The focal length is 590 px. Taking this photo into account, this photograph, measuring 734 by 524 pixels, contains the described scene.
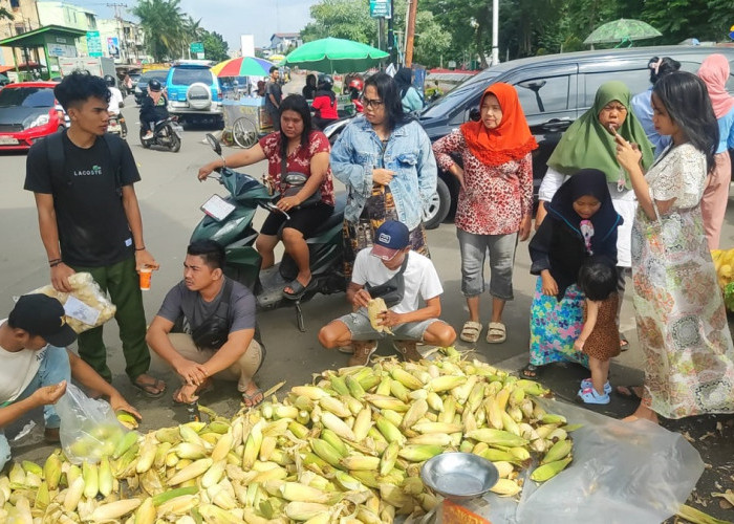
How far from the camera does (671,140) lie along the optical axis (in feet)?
9.86

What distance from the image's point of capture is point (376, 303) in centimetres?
351

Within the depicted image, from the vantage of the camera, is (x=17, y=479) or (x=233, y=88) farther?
(x=233, y=88)

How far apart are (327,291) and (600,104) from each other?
2420 mm

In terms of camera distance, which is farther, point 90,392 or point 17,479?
point 90,392

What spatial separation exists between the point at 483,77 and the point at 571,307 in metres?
4.73

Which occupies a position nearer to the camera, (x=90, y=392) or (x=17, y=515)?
(x=17, y=515)

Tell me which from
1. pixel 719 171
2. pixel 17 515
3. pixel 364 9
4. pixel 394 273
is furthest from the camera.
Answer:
pixel 364 9

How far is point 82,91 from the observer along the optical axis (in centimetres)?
305

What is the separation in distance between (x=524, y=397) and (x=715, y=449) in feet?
3.32

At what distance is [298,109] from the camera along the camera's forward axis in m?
4.21

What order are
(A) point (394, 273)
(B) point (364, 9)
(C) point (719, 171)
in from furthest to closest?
1. (B) point (364, 9)
2. (C) point (719, 171)
3. (A) point (394, 273)

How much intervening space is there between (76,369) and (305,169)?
204 centimetres

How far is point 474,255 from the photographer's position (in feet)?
14.0

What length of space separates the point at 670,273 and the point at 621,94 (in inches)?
51.3

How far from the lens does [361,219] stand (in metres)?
4.10

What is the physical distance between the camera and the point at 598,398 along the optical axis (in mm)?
3467

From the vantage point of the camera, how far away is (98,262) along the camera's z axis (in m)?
3.42

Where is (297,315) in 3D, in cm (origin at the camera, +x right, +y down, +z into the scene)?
(-56, 43, 475)

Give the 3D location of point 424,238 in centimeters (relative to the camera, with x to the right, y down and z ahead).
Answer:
(42, -17, 430)

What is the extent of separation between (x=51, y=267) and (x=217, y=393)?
123cm

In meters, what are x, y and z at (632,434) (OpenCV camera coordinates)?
(1.17, 0.76, 2.60)

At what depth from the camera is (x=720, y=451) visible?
300 centimetres
